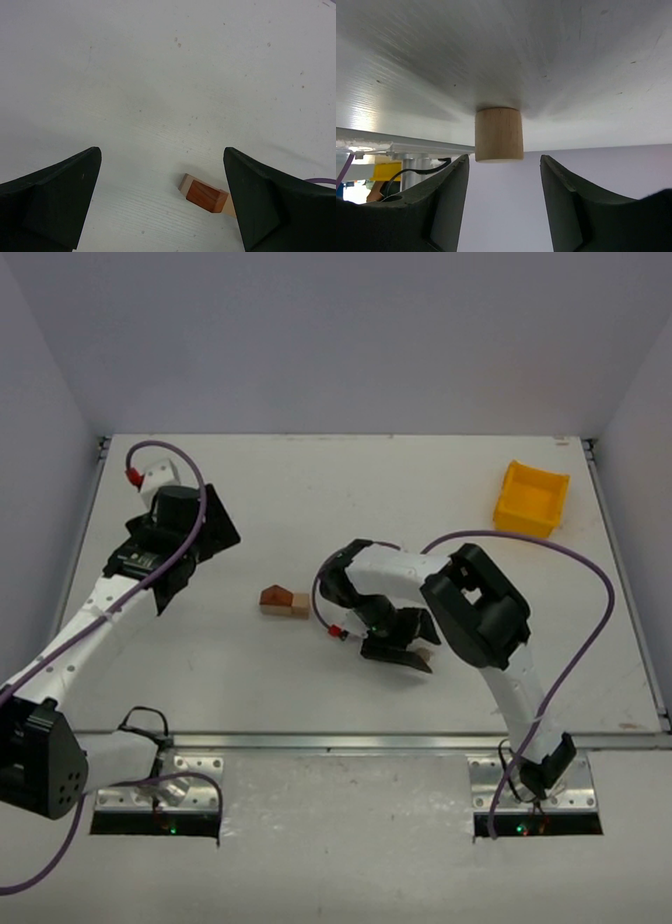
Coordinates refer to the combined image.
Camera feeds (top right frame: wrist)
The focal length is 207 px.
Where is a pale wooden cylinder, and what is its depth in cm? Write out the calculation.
Position in the image: (499, 133)
Edge pixels: (499, 107), (499, 161)
Span in pixels = 161 - 107 = 54 px
Physical span: about 3.0 cm
Depth = focal length * physical span / span in pixels = 207 * 3.0 / 54 = 11.5 cm
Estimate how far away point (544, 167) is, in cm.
13.0
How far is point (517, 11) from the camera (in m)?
0.042
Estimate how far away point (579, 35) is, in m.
0.051
